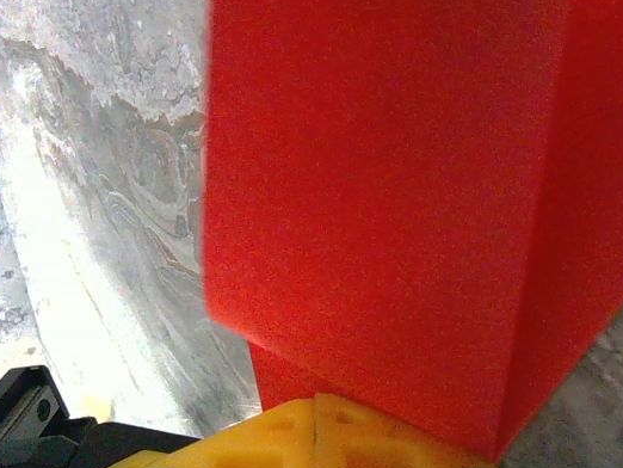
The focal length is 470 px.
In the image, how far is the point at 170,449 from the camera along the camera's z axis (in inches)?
4.31

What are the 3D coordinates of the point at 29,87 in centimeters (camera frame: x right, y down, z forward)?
(-15.0, -7.8, 24.7)

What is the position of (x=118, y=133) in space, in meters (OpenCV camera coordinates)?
(-0.063, -0.033, 0.153)

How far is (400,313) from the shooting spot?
6.9 centimetres

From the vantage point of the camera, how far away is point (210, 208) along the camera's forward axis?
11.1cm

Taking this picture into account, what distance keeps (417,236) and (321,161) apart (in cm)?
2.1

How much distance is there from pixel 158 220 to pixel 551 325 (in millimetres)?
120

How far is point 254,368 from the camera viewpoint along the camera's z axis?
11.1 cm

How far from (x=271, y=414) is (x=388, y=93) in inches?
2.24

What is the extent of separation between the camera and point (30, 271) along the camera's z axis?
490 mm

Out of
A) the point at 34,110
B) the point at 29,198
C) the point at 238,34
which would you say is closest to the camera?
the point at 238,34

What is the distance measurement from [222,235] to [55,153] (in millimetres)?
173

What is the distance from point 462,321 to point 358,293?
0.74 inches

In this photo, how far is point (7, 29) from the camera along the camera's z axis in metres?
0.252

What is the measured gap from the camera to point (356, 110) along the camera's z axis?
0.218 feet

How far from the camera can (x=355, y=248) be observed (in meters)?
0.073

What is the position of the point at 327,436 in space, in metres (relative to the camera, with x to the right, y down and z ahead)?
(0.003, 0.032, 0.073)

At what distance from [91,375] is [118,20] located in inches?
11.37

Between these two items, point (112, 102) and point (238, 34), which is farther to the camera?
point (112, 102)

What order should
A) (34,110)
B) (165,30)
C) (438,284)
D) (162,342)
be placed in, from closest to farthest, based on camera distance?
(438,284) < (165,30) < (162,342) < (34,110)

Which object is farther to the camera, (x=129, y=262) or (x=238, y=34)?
(x=129, y=262)

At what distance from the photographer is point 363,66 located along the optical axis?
0.208 ft

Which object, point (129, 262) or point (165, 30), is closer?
point (165, 30)
